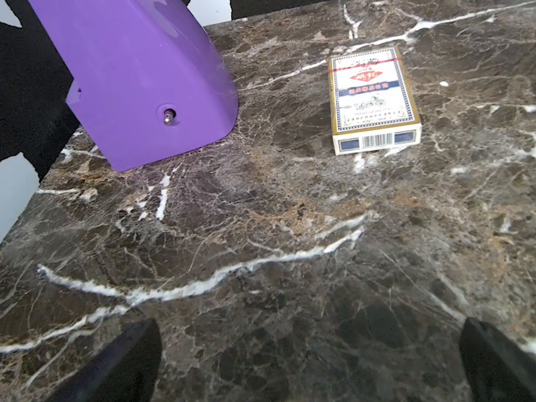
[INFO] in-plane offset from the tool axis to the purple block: 118mm to the left; 77mm up
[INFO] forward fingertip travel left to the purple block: 132mm
